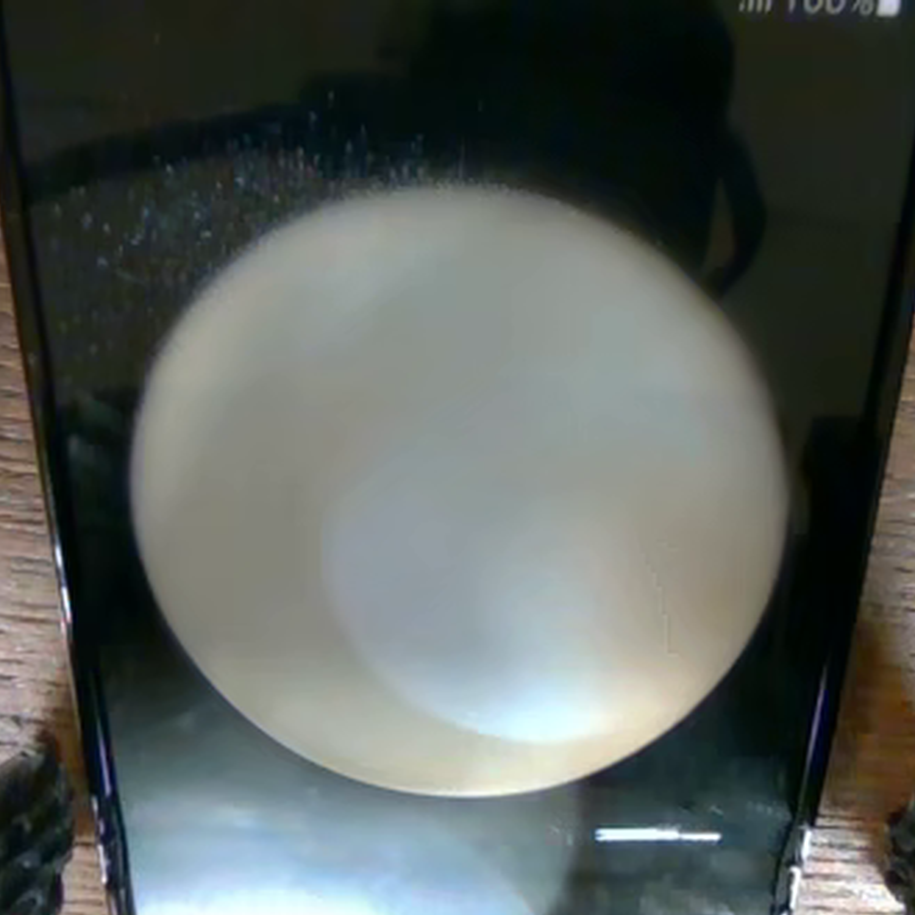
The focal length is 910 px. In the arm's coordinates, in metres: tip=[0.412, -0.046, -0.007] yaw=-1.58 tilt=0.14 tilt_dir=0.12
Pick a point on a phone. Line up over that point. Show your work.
Phone: at (732, 123)
Where the gripper would land: (493, 819)
Offset right in the picture ≈ 0.019 m
Offset up in the picture ≈ 0.068 m
Picture right, in the arm's axes = (cos(yaw), sin(yaw)) = (cos(-1.58), sin(-1.58)) = (-0.009, -1.000)
Picture up, in the arm's axes = (-sin(yaw), cos(yaw)) = (1.000, -0.009)
Move = offset right · picture right + offset up · picture up = 0.019 · (-0.009, -1.000) + 0.068 · (1.000, -0.009) = (0.068, -0.020) m
Target = tip + move = (0.412, -0.046) + (0.068, -0.020) = (0.480, -0.066) m
Length of the move = √(0.068² + (-0.020)²) = 0.071 m
Lined up before moving (within 0.02 m)? 0.071 ≥ 0.02, so no
